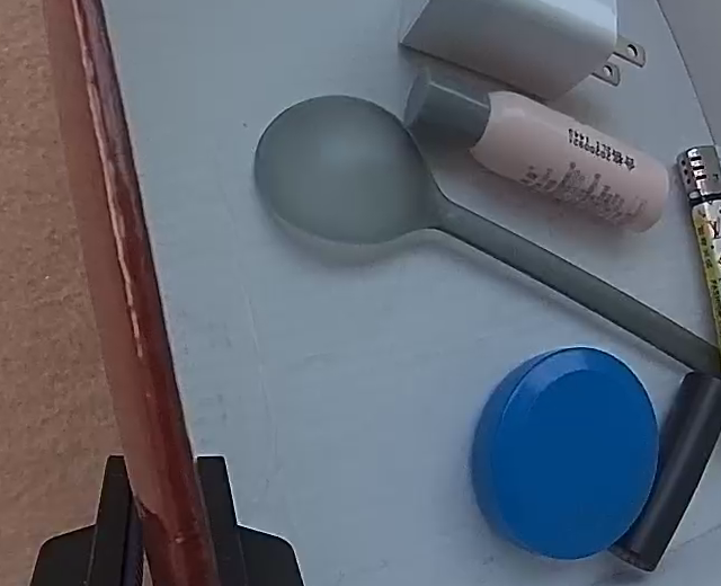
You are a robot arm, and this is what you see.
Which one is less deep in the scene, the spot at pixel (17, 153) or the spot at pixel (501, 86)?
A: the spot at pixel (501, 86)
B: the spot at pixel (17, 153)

B

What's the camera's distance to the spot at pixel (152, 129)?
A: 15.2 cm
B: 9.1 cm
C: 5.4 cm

A

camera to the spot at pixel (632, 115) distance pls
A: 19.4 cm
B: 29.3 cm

A

